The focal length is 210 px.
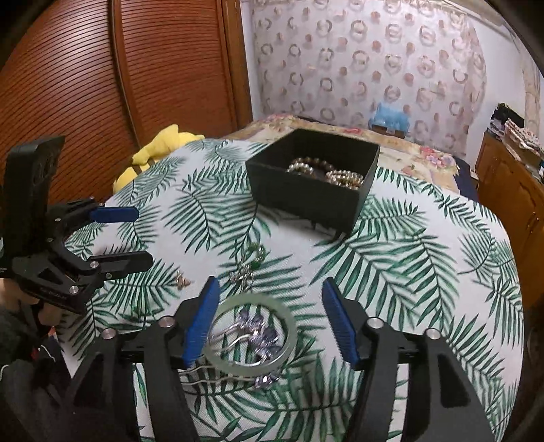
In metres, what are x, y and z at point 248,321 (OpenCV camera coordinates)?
(-0.018, 0.073, 0.156)

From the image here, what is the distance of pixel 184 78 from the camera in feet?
2.75

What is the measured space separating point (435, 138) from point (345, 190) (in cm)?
203.1

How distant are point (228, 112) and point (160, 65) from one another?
1.993 ft

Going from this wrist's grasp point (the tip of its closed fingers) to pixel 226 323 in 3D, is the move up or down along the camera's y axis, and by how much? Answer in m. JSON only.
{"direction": "down", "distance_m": 0.040}

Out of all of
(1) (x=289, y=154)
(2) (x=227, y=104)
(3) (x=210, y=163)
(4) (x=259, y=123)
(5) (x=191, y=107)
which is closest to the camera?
(1) (x=289, y=154)

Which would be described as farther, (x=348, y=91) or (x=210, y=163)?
(x=348, y=91)

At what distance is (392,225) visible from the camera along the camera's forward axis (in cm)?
21.1

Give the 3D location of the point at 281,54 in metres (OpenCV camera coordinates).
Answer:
(0.110, -1.769, 1.570)

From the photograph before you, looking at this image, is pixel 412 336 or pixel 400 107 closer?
pixel 412 336

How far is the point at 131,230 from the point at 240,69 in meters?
2.23

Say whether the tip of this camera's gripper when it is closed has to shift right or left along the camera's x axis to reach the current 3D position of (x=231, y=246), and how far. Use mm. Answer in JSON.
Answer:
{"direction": "left", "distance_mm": 42}

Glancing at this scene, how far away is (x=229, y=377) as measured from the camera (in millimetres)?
123

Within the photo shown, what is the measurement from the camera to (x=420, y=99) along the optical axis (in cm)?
123.2

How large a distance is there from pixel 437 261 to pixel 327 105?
2078 mm

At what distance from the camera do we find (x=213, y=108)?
3.644ft

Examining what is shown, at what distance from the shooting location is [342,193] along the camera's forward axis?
17.9 centimetres

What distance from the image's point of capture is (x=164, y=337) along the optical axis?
61mm

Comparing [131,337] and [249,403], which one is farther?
[249,403]

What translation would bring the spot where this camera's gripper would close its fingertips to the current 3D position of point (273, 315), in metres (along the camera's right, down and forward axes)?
(0.001, 0.032, 0.029)

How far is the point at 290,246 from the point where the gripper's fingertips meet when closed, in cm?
8.3

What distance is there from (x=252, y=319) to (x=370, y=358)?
115 millimetres

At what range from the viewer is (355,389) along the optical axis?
4.19 inches

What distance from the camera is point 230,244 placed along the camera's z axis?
216 mm

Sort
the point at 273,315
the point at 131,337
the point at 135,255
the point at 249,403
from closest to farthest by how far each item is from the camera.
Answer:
the point at 131,337 → the point at 249,403 → the point at 135,255 → the point at 273,315

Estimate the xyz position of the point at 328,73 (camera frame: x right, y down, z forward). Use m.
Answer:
(0.547, -1.477, 1.521)

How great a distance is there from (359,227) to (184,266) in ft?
0.63
